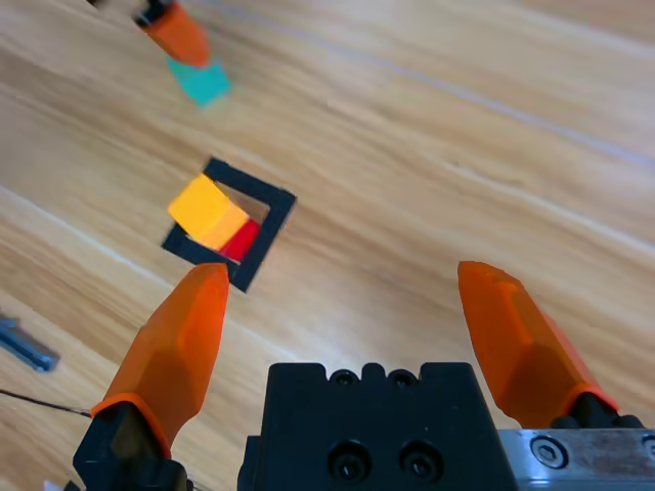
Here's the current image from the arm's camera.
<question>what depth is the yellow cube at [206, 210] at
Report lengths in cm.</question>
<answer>Roughly 30.2 cm</answer>
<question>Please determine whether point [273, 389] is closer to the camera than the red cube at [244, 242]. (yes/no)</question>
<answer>Yes</answer>
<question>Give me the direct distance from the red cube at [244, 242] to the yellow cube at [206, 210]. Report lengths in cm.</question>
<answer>Roughly 6.5 cm</answer>
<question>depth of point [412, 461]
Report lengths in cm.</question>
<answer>Roughly 6.7 cm</answer>
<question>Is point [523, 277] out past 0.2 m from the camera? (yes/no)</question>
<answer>Yes</answer>
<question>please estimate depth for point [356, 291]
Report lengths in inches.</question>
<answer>Roughly 14.0 in</answer>
